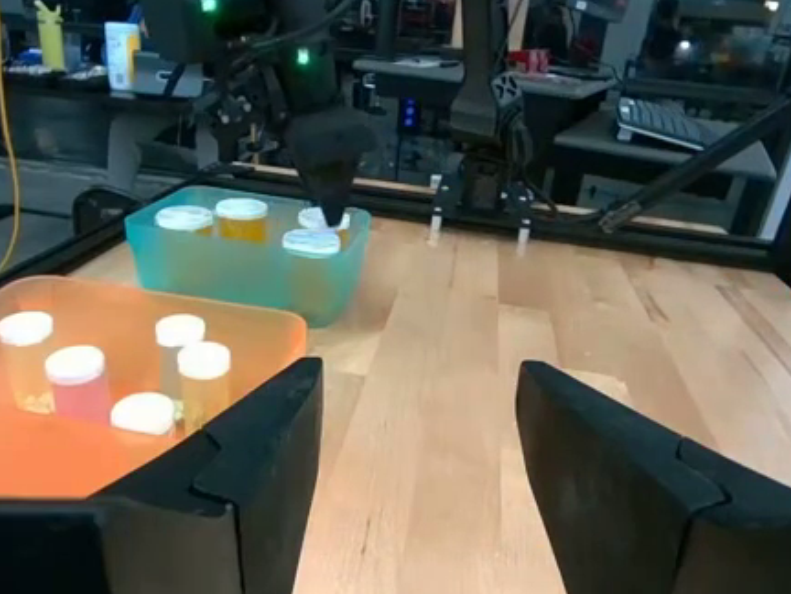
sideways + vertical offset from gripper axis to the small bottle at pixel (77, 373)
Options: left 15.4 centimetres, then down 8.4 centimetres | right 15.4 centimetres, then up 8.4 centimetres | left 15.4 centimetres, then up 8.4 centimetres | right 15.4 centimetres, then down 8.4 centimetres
left 15.4 centimetres, then down 8.4 centimetres
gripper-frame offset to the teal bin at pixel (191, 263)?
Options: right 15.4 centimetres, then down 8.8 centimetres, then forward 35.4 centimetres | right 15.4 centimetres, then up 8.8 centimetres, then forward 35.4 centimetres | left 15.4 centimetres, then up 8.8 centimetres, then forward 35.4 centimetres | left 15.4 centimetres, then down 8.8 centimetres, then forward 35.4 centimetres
left 15.4 centimetres, then down 8.8 centimetres, then forward 35.4 centimetres
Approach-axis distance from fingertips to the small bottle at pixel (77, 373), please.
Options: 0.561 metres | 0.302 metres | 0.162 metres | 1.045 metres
0.162 metres
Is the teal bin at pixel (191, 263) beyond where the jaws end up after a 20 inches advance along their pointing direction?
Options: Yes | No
No
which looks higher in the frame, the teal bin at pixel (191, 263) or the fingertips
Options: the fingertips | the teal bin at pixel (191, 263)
the teal bin at pixel (191, 263)
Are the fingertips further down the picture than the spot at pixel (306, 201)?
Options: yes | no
yes
